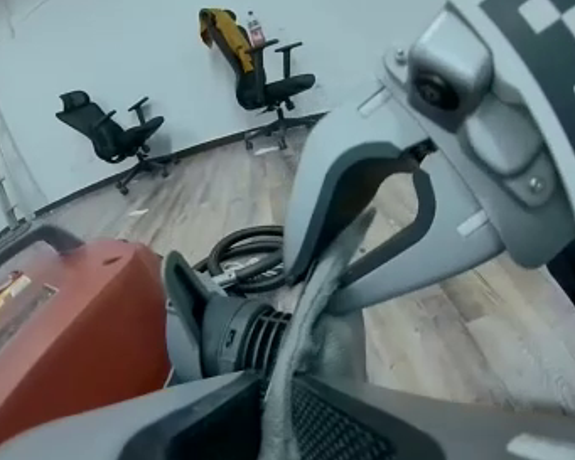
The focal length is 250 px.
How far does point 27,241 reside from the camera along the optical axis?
0.130m

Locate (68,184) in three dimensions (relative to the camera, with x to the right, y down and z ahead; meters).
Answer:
(-2.691, -0.620, 2.525)

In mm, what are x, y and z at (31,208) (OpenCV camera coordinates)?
(-3238, -351, 2368)

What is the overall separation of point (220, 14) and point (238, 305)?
7.904ft

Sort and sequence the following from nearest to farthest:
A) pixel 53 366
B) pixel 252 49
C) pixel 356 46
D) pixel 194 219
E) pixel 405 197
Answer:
pixel 53 366
pixel 405 197
pixel 194 219
pixel 252 49
pixel 356 46

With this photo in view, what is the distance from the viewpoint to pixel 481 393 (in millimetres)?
362

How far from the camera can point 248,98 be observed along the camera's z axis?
1926 millimetres

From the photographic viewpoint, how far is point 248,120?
2497mm

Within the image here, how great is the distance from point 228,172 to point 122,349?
172.7cm

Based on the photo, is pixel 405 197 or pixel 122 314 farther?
pixel 405 197

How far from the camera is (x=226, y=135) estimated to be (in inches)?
100.30

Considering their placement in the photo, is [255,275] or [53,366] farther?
[255,275]

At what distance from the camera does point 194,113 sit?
7.824 ft

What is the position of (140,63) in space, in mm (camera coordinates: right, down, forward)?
(-1382, -1660, 2037)

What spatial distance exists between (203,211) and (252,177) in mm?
395

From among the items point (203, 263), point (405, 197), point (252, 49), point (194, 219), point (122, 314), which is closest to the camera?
point (122, 314)

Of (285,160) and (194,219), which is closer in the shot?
(194,219)

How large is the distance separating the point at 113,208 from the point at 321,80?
222.7cm

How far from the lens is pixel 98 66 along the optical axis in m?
1.957

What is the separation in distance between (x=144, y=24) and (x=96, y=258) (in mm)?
2872

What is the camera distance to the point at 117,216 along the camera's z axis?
158.8 cm

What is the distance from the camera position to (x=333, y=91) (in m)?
2.431

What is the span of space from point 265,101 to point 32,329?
214.6 centimetres
